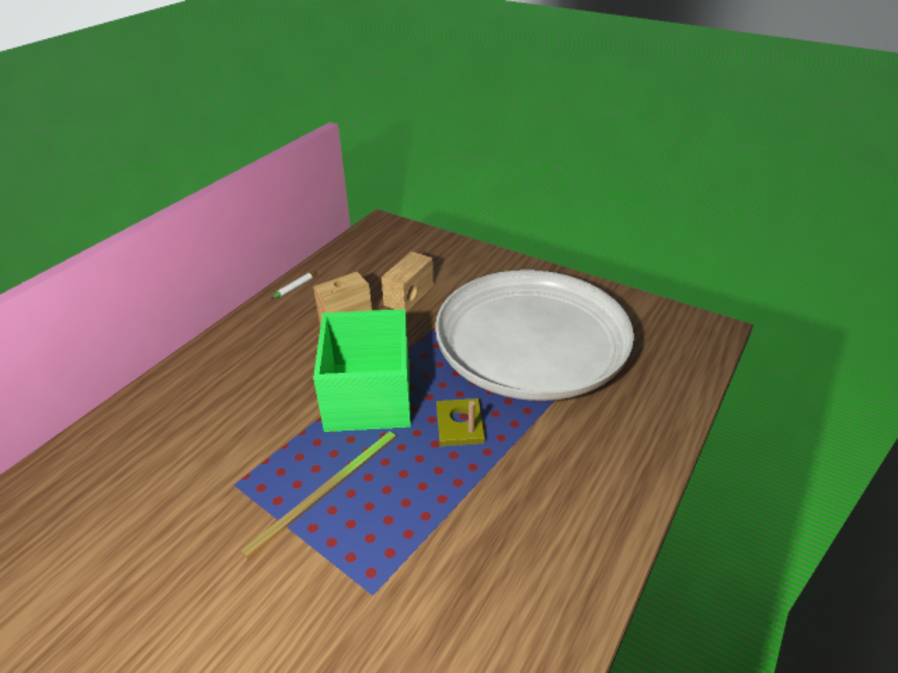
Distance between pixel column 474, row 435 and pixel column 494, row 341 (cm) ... 18.6
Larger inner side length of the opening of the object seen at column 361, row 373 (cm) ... 11.3
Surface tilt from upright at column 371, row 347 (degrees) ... 0
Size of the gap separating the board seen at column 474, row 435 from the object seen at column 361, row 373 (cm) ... 3.5
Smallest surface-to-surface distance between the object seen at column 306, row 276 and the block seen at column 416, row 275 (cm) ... 14.2
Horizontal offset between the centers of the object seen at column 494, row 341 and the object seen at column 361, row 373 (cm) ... 24.8
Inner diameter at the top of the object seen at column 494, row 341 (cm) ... 26.9
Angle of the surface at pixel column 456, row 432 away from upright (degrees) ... 88
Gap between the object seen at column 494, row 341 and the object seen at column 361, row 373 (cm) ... 4.2
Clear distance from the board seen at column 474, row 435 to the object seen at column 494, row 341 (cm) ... 1.4
